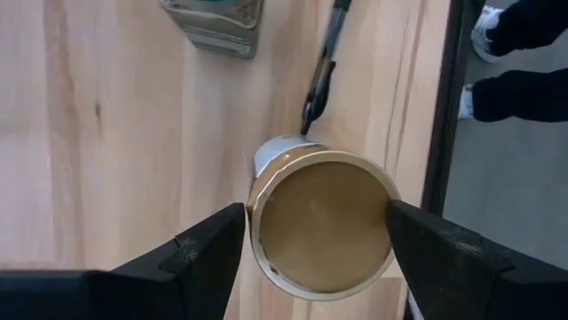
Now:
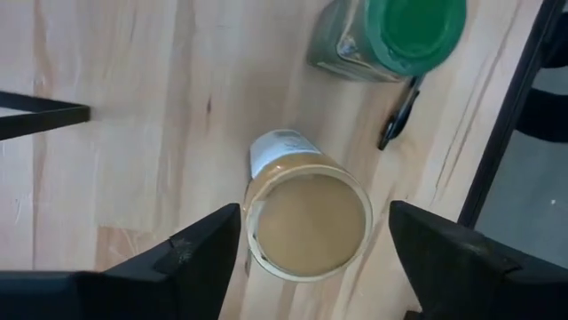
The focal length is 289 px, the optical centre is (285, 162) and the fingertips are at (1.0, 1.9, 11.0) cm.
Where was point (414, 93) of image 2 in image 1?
[328, 65]
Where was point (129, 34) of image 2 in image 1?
out of view
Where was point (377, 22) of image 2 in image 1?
out of view
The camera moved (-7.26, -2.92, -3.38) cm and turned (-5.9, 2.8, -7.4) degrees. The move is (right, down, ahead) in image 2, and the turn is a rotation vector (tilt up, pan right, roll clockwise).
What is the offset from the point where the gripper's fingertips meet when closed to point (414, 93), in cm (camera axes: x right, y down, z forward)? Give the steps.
Match in image 1: (328, 65)
Lens distortion: small
Corrected for the turn = (328, 65) rotated by (5.9, -2.8, 7.4) degrees = (330, 37)
Parallax in x = 330 - 414 = -84 px
Pixels from centre = 330 - 285 = 45 px
Depth = (focal length · move right - pixels from centre · move ahead) / parallax = (289 · (-7.26) - 45 · (-3.38)) / (-84) = (-2098.14 - (-152.1)) / (-84) = -1946.04 / (-84) = 23.2 cm
Right of the camera = (x - centre x) · depth / focal length = (414 - 285) · 23.2 / 289 = 10.4 cm
Down from the camera = (y - centre y) · depth / focal length = (93 - 162) · 23.2 / 289 = -5.5 cm
Offset = (right, down, depth) - fingertips = (10.4, -5.5, 23.2) - (1.0, 1.9, 11.0) = (9.4, -7.4, 12.2) cm
Between the fingers? no
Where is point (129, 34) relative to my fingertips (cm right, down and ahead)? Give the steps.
Match in image 1: out of view, so can't triangulate
Depth by eye ≈ 19.5 cm
Right of the camera ≈ -10.7 cm
Down from the camera ≈ -8.8 cm
Offset = (right, down, depth) - fingertips = (-10.7, -8.8, 19.5) - (1.0, 1.9, 11.0) = (-11.7, -10.7, 8.5) cm
Between the fingers? no
